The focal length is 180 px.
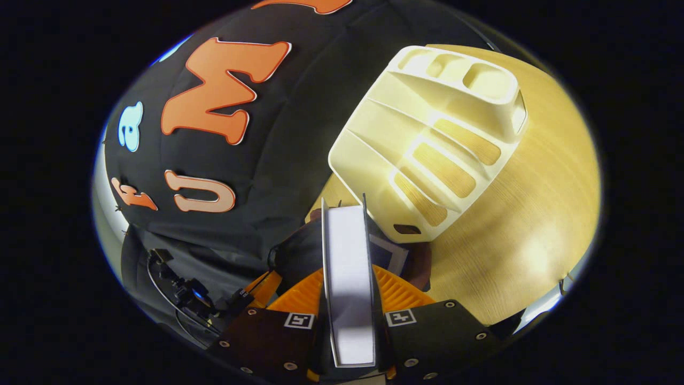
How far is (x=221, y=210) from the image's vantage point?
570 millimetres

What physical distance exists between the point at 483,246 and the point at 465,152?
20.3cm

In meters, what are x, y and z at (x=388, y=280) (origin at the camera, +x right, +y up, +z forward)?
(0.034, -0.071, 0.111)

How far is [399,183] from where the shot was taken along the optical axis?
40.2cm

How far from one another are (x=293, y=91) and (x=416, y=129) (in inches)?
13.16

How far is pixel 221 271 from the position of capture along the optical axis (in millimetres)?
588

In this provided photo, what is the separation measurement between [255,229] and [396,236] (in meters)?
0.655

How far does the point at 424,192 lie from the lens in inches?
13.27

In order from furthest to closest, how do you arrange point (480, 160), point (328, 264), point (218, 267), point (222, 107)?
point (218, 267) > point (222, 107) > point (480, 160) > point (328, 264)

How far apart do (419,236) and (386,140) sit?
0.778ft

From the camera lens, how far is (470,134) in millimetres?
259

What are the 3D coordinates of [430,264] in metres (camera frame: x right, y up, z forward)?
(0.171, -0.151, 0.279)

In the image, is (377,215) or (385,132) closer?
(377,215)

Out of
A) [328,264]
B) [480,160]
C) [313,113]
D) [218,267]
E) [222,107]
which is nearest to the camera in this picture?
[328,264]

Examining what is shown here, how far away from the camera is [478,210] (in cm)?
23.1

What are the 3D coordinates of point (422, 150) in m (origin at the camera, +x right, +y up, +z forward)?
(0.185, 0.122, 0.352)

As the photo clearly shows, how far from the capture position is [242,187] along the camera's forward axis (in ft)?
1.767

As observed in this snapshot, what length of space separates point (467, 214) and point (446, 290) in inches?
6.69

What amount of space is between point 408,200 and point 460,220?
5.37 inches

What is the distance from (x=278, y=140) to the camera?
0.466 metres

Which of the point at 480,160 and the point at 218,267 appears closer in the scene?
the point at 480,160

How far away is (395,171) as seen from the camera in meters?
0.416

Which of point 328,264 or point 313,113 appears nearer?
point 328,264
